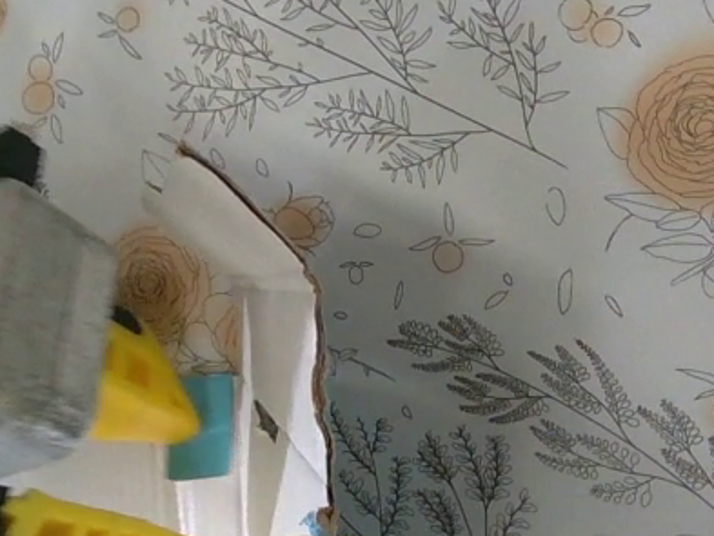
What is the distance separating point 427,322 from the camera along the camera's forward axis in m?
0.216

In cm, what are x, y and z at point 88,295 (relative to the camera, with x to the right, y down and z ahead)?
(-4.4, 0.4, 11.4)

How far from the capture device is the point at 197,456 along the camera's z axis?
21.8cm

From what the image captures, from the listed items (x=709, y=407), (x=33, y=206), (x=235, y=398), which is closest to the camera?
(x=33, y=206)

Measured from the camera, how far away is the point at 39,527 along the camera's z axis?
0.501 feet

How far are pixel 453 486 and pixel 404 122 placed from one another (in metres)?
0.111

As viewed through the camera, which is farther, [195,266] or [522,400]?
[195,266]

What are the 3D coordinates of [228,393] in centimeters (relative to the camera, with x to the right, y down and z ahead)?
(-4.1, 4.0, 22.4)

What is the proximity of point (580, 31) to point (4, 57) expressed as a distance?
7.56 inches

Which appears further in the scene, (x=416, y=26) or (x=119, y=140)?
(x=119, y=140)

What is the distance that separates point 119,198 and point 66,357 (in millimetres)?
142

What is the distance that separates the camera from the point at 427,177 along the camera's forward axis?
0.216 meters

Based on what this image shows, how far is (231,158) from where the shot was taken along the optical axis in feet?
0.752

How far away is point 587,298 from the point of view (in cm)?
20.7

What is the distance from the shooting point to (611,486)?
206 mm

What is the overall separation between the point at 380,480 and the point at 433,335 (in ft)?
0.160

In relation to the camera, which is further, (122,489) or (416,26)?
(122,489)

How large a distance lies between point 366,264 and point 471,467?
69 mm

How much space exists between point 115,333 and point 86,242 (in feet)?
0.282

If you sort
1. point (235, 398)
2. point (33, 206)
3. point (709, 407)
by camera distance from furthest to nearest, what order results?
point (235, 398), point (709, 407), point (33, 206)

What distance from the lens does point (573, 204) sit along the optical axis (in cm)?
20.8

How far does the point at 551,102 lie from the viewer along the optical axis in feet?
0.686

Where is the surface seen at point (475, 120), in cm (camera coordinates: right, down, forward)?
(3.4, -4.3, 21.3)
